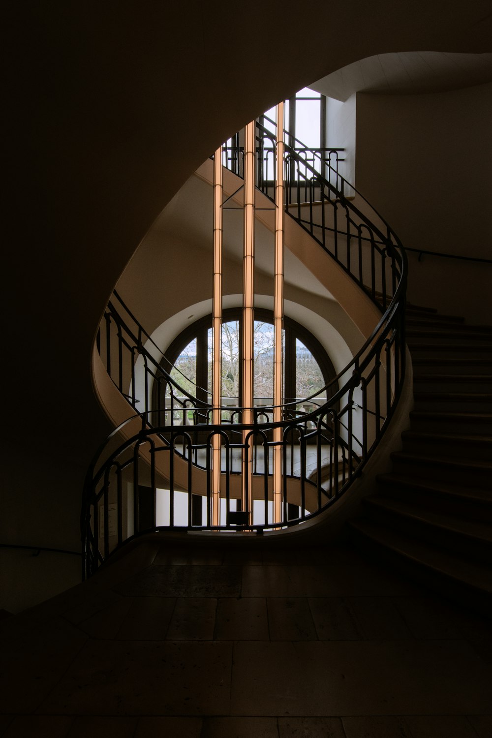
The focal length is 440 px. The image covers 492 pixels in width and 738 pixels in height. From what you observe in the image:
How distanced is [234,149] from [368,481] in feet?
17.2

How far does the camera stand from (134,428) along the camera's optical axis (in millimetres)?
5270

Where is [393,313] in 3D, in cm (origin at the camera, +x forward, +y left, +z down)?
(369, -124, -47)

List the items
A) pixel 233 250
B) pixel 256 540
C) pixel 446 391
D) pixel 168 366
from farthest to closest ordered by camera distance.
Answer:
pixel 168 366
pixel 233 250
pixel 446 391
pixel 256 540

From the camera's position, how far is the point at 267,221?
19.6ft

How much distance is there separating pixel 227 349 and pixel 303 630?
279 inches

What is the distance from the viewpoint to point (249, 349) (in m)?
4.20

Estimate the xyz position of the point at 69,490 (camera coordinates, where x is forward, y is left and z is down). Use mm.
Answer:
(6711, 2701, 1857)

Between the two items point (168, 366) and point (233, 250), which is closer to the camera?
point (233, 250)

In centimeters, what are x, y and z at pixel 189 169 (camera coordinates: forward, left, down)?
(253, 33, -115)

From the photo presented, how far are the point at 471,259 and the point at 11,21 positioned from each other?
6437 mm

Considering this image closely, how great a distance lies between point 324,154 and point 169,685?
8.01 m

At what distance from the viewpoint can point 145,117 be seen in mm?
2152

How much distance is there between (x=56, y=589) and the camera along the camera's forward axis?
6469 mm

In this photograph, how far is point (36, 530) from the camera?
6.28 meters

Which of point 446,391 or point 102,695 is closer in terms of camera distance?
point 102,695

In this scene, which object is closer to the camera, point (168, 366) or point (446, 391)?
point (446, 391)

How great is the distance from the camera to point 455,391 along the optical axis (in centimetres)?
419

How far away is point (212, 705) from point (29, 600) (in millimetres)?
5569

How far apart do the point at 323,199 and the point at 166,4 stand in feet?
15.8

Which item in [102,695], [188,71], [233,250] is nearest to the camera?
[102,695]

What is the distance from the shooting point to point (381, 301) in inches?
221

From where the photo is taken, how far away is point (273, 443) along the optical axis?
3.96 metres
